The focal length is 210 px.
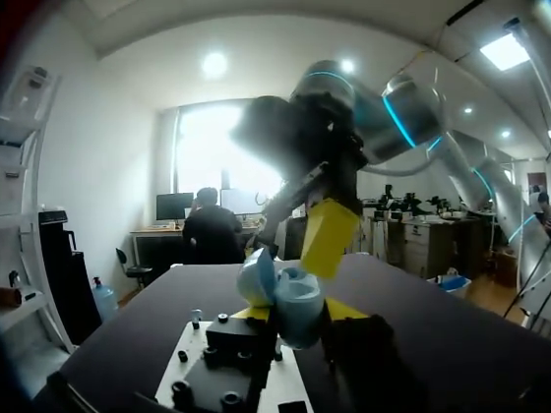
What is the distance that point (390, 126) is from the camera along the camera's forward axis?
0.256 m

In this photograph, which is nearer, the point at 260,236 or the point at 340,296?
the point at 260,236

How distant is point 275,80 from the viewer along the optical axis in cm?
226.3

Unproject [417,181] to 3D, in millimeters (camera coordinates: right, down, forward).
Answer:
(2198, -435, 2672)

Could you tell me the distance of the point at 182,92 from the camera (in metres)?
2.270

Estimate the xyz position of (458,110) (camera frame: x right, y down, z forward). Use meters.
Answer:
(3.075, -1.786, 2.247)

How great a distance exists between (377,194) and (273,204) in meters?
3.070

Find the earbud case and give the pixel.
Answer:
[286,297]

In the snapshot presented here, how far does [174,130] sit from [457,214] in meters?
3.694

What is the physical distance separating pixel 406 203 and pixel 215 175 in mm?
2320

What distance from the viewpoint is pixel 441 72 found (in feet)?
5.113

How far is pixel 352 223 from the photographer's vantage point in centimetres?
10.3

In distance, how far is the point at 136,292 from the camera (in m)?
1.909

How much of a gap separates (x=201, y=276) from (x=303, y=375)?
1.437ft

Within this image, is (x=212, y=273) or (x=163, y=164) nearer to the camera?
(x=212, y=273)

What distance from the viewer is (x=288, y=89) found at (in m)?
2.499

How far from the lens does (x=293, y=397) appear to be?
0.133m

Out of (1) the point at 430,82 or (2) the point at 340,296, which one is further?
(1) the point at 430,82
